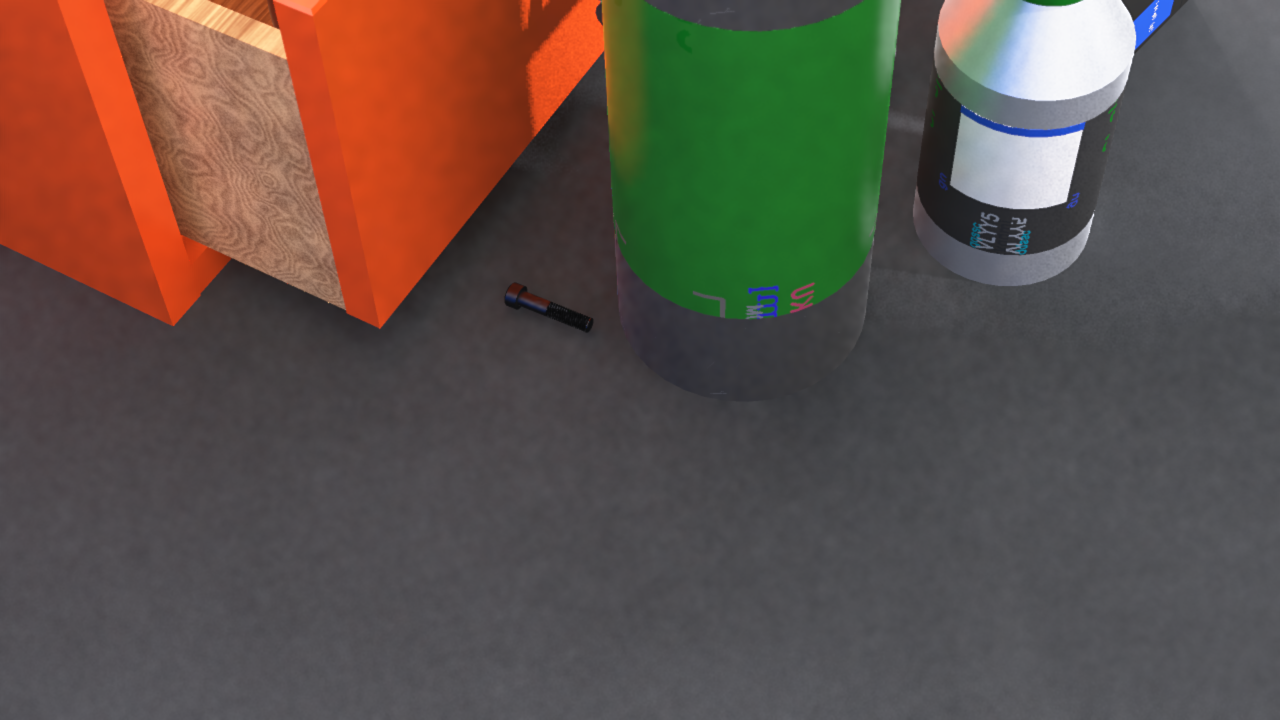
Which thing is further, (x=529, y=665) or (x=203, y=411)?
(x=203, y=411)

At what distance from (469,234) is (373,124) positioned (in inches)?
3.87

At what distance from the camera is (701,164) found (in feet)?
1.630

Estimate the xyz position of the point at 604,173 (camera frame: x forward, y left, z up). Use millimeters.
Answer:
(632, 12, 60)

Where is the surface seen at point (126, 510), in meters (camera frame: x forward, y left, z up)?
(0.560, 0.147, -0.043)

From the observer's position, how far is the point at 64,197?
0.572 meters

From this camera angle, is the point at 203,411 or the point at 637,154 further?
the point at 203,411

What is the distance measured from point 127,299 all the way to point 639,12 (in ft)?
0.712

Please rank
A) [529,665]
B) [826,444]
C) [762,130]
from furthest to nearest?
[826,444] → [529,665] → [762,130]

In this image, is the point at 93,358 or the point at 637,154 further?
the point at 93,358

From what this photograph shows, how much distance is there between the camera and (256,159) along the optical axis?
0.545 metres

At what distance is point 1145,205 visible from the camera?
61.9cm

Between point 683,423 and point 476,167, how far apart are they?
101 mm

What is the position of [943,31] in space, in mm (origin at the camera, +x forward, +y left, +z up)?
(550, -86, 93)

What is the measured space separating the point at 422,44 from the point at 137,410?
0.144m

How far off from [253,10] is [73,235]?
0.114 metres

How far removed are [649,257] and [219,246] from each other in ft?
0.465

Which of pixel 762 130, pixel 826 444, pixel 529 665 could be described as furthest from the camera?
pixel 826 444

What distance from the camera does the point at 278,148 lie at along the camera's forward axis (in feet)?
1.754

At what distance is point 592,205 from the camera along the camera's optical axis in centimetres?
62.4

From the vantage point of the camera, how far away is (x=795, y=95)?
475mm

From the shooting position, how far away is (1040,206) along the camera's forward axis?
1.873ft

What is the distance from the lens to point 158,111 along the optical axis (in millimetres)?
554
